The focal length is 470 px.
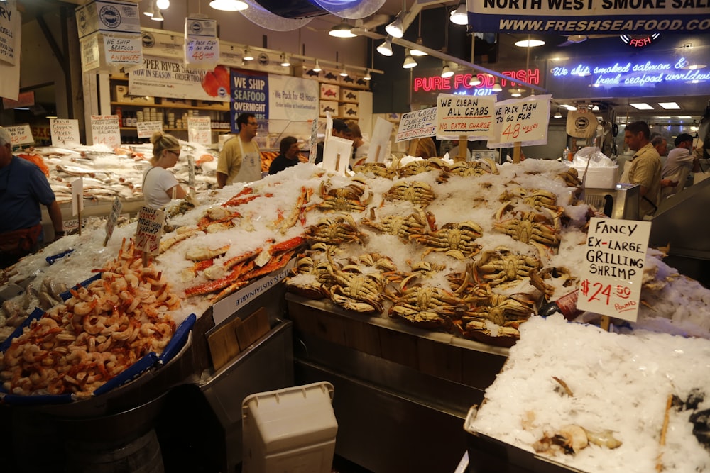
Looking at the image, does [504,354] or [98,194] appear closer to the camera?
[504,354]

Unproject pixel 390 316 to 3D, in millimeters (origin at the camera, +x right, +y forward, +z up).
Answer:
(170, 2275, -388)

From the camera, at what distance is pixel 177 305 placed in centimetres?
226

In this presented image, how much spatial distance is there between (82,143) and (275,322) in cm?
690

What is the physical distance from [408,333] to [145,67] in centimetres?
813

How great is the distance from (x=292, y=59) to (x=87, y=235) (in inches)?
352

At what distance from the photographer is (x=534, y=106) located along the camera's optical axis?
2967mm

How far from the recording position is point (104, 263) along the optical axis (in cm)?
275

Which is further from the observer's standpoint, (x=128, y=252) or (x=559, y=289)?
(x=128, y=252)

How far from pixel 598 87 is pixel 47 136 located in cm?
1094

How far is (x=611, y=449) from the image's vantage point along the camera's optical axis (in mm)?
1321

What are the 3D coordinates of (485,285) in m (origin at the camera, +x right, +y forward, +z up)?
(0.60, 2.16, -0.22)

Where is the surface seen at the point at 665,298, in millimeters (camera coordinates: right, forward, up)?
(1344, 2035, -267)

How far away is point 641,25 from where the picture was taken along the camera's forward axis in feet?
8.19

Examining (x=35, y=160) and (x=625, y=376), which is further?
(x=35, y=160)

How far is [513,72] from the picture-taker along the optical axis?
10.3 metres

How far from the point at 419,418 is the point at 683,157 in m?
6.82

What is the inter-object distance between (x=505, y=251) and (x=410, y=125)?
6.01ft

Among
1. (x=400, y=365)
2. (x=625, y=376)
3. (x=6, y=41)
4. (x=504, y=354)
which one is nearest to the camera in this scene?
(x=625, y=376)

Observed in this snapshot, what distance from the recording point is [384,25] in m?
13.5

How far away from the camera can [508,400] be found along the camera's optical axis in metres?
1.52

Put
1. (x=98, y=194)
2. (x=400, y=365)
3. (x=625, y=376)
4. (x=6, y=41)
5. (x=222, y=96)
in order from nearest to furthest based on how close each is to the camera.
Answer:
1. (x=625, y=376)
2. (x=400, y=365)
3. (x=6, y=41)
4. (x=98, y=194)
5. (x=222, y=96)

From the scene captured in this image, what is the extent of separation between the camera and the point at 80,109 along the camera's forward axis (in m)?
7.69
